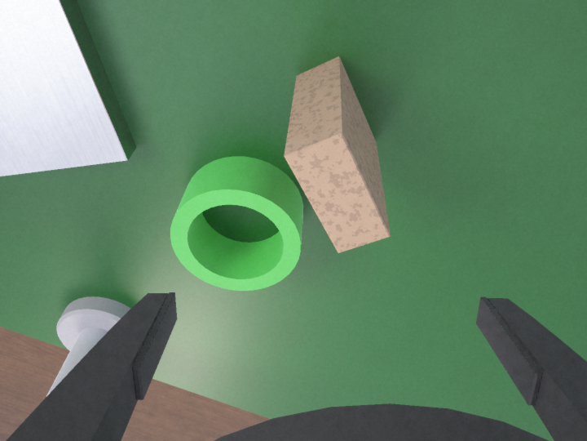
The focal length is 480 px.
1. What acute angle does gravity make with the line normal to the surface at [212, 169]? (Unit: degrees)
90
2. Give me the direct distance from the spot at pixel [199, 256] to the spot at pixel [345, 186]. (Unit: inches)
7.1
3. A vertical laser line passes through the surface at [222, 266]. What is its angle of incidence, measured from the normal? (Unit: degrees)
90
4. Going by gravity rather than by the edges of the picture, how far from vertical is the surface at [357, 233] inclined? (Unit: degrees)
90
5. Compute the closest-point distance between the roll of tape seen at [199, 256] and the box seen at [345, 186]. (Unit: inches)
1.7
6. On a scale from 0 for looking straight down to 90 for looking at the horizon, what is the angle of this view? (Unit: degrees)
37
